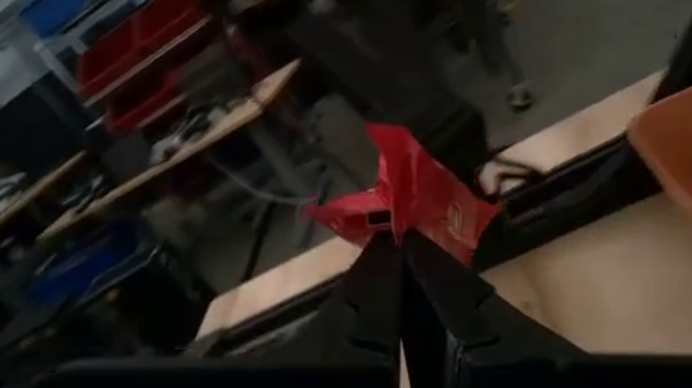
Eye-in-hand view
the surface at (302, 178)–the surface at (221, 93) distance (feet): 2.3
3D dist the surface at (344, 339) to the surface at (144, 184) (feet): 8.7
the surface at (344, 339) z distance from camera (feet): 0.2
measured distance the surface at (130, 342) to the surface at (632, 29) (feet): 9.4
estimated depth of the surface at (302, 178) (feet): 9.4
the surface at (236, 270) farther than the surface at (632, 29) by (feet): 1.6
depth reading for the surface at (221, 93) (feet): 9.3
